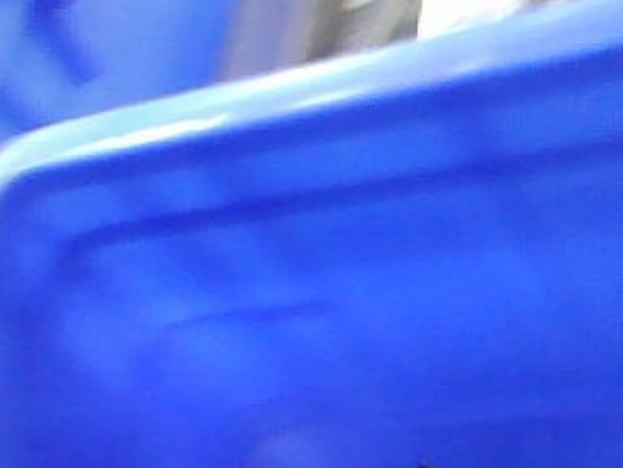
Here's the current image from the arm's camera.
nearest to cam (the point at column 498, row 313|the point at column 28, row 108)	the point at column 498, row 313
distance from camera to the point at column 464, row 154	27 centimetres
the point at column 106, row 295 distance from viewpoint	34 centimetres
camera depth of the point at column 384, row 318	34 centimetres
the point at column 28, row 108 to the point at column 548, row 334 dist	21 centimetres
depth of the point at column 544, row 412	37 centimetres
depth to the point at column 548, row 334	33 centimetres
